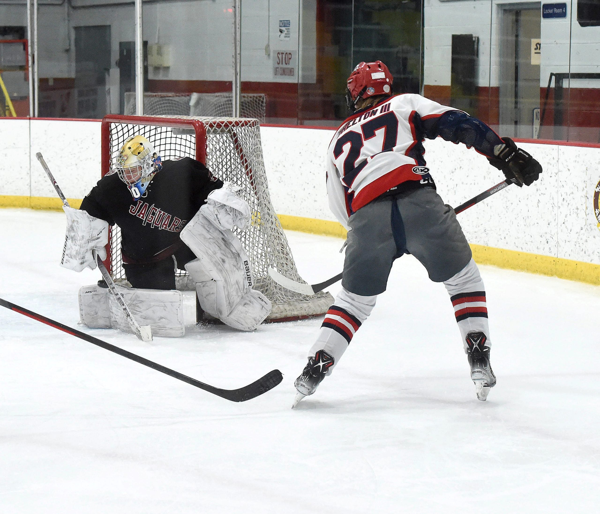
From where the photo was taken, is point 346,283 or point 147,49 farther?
point 147,49

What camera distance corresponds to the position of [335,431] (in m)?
4.29

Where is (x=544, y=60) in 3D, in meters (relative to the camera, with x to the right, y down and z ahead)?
(1.39, -1.12, 9.44)

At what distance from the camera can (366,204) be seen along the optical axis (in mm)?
4613

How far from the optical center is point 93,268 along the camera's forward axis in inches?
251

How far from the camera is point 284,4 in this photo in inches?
500

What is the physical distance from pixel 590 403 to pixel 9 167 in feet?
31.8

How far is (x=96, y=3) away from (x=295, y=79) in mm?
3133

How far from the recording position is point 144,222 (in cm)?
641

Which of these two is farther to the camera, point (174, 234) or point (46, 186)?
point (46, 186)

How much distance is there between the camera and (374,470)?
3777 mm

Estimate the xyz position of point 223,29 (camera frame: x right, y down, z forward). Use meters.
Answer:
(-0.63, -1.87, 13.70)

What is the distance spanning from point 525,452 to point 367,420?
23.4 inches

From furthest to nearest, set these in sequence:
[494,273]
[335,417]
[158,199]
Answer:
[494,273], [158,199], [335,417]

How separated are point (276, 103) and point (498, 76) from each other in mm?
2970

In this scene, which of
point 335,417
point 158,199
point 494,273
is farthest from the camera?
point 494,273

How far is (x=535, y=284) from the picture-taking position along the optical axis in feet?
27.3

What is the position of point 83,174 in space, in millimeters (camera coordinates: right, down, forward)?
(-1757, -667, 13500)

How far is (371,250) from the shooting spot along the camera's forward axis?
4508 mm

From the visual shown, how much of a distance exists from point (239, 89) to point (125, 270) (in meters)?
6.63

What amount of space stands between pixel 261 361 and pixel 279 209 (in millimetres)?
6425

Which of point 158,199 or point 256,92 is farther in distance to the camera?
point 256,92

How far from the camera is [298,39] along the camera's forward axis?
12578mm
